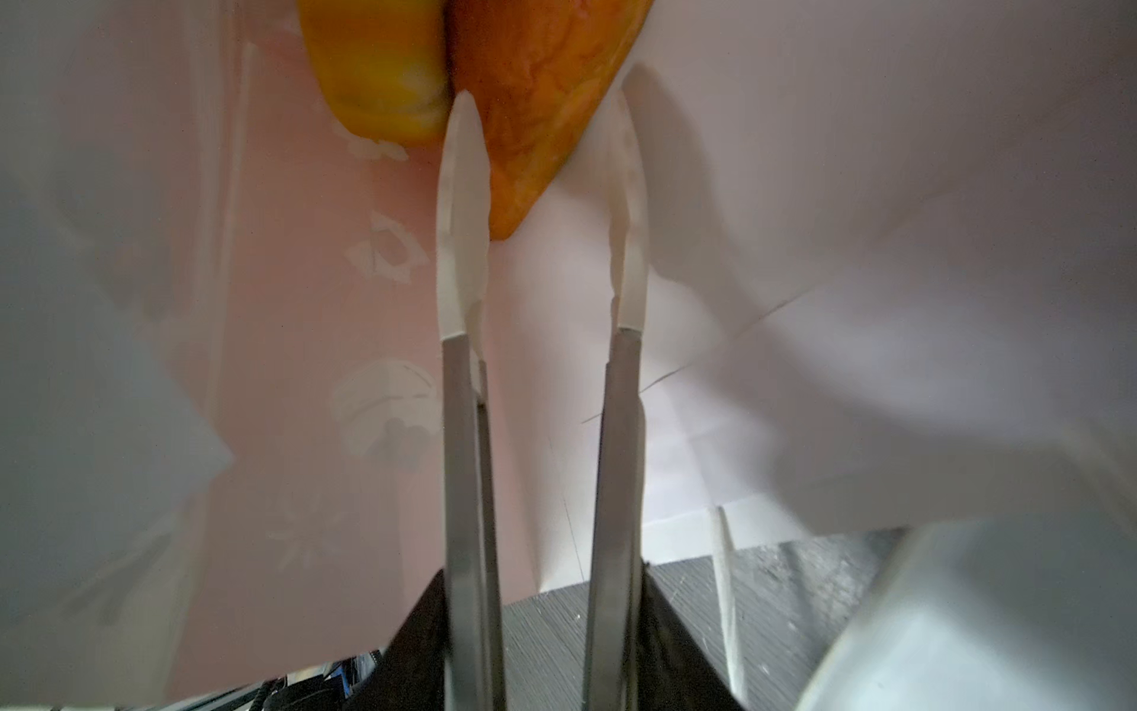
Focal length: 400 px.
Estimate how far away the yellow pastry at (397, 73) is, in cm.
13.3
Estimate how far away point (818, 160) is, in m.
0.096
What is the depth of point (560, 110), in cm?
13.4
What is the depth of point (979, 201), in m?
0.078
